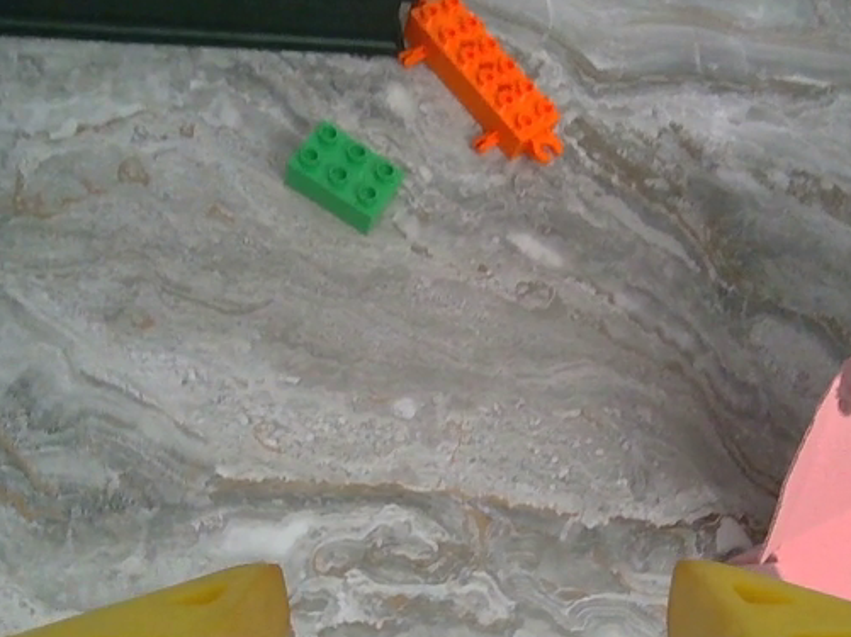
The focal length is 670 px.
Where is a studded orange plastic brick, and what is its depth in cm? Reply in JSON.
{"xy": [449, 36], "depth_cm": 36.1}
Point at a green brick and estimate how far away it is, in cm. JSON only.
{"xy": [332, 170], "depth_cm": 31.5}
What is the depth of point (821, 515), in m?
0.308
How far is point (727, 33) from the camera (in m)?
0.460
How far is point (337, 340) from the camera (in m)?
0.312
